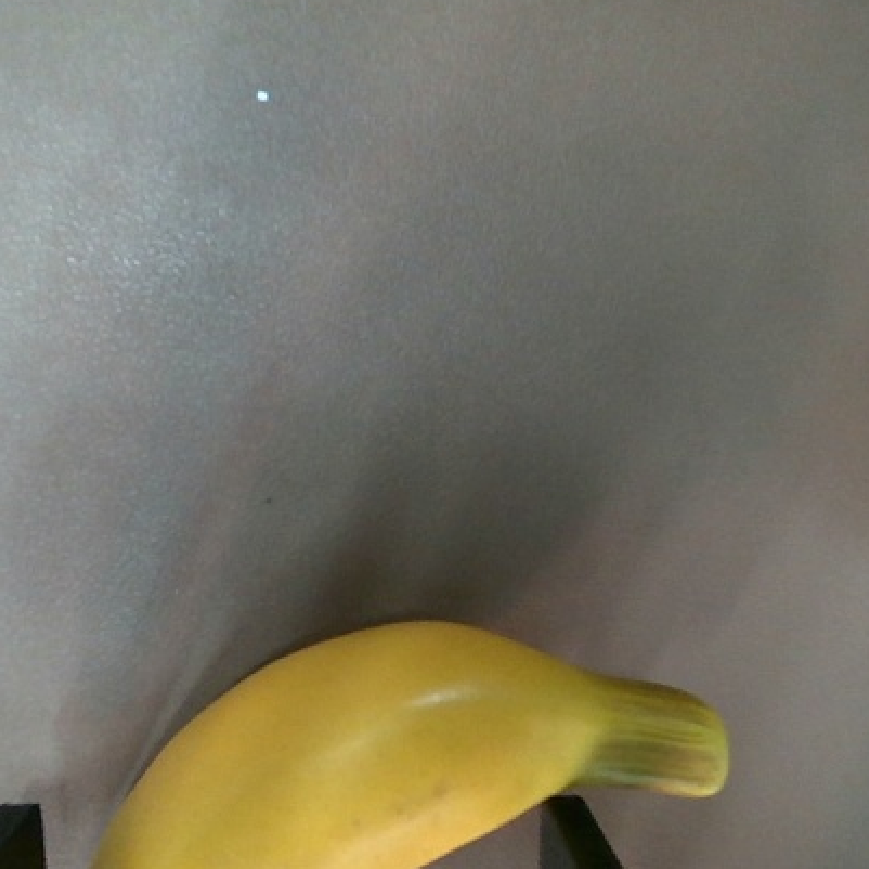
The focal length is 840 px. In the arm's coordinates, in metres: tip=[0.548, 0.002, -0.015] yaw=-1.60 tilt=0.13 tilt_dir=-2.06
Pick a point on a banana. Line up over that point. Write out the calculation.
Banana: at (365, 807)
Going straight down, the gripper lands at: (296, 818)
Error right in the picture ~ 0.009 m
Error up in the picture ~ 0.023 m
Picture right, in the arm's axes = (cos(yaw), sin(yaw)) = (cos(-1.60), sin(-1.60)) = (-0.029, -1.000)
Picture up, in the arm's axes = (-sin(yaw), cos(yaw)) = (1.000, -0.029)
Move = error right * picture right + error up * picture up = 0.009 * (-0.029, -1.000) + 0.023 * (1.000, -0.029) = (0.023, -0.010) m
Target = tip + move = (0.548, 0.002) + (0.023, -0.010) = (0.571, -0.008) m
Distance to move = sqrt(0.023**2 + (-0.010)**2) = 0.025 m
Already lined up (within 0.02 m)? 0.025 >= 0.02, so no
